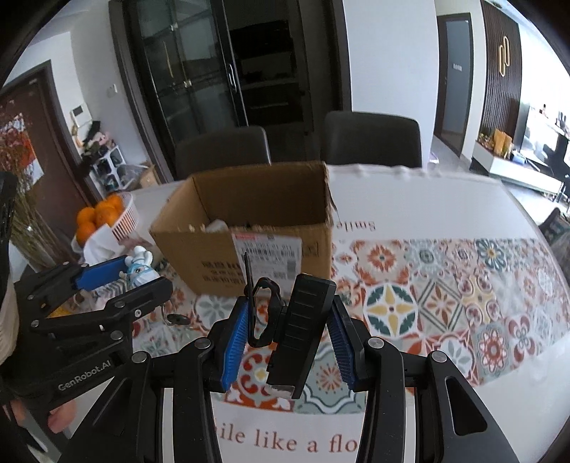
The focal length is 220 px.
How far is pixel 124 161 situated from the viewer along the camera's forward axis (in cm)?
145.2

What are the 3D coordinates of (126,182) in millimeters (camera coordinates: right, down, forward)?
(-1372, -536, 1435)

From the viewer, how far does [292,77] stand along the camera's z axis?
2511 millimetres

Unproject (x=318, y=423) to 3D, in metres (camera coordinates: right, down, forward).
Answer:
(0.037, 0.221, 0.205)

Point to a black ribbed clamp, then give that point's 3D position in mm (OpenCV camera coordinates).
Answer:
(303, 331), at (7, 41, 99)

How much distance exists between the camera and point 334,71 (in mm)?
1068

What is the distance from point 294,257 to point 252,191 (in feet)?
0.556

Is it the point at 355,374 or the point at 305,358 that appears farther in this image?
the point at 305,358

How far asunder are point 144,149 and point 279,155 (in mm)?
1422

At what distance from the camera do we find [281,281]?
0.934 ft

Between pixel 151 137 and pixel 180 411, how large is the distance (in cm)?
195.7

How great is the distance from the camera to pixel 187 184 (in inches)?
13.33

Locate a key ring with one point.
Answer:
(175, 319)

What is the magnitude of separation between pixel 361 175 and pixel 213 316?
19.52 inches

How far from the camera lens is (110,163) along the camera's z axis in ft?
4.249

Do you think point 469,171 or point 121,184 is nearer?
point 121,184

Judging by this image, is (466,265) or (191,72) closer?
(466,265)

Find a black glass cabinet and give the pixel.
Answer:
(200, 71)

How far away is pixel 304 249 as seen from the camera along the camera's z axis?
0.234 m

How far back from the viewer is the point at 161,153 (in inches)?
60.24
